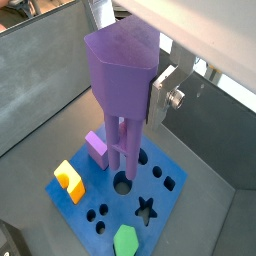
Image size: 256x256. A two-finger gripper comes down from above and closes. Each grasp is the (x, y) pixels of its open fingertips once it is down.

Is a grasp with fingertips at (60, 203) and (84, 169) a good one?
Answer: Yes

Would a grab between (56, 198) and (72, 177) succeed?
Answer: No

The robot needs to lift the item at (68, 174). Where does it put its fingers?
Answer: [[65, 191], [80, 172]]

